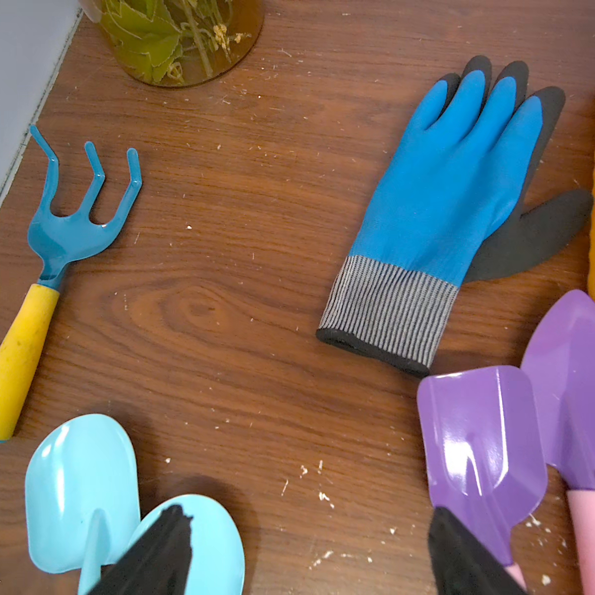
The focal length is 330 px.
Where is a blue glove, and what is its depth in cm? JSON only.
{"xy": [449, 193], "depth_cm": 23.7}
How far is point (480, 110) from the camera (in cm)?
25.2
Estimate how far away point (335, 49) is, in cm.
30.0
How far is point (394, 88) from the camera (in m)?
0.28
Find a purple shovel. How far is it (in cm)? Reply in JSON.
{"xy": [476, 405], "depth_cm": 19.8}
